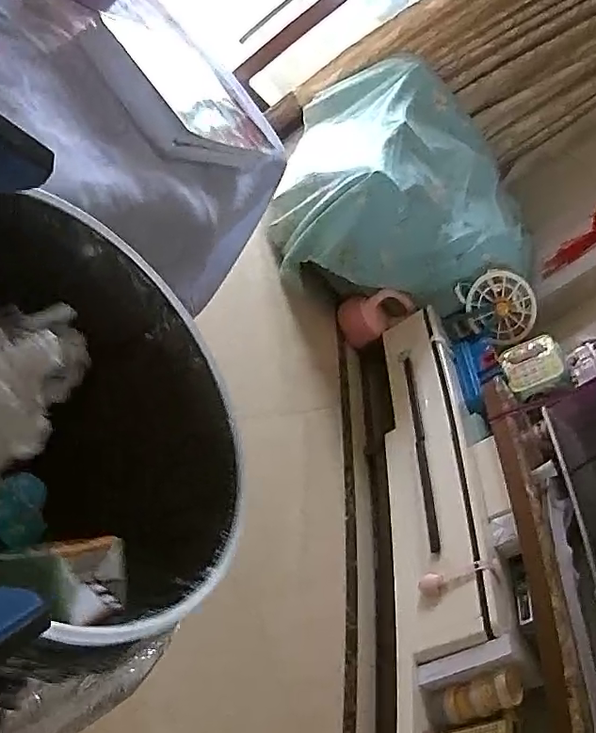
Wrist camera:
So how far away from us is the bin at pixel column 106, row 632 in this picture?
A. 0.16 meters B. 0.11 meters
A
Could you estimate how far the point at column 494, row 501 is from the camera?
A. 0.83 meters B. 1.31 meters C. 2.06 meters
B
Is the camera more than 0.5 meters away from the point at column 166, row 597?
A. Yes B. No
B
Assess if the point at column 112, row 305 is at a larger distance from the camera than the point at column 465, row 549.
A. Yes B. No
B
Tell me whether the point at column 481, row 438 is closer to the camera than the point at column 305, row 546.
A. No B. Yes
A
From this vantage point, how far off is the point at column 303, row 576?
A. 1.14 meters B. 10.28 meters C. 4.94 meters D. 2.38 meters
A
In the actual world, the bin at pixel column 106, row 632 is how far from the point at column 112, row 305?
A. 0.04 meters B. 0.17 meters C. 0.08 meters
B
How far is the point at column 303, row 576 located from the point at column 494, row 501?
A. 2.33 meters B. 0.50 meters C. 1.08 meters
B
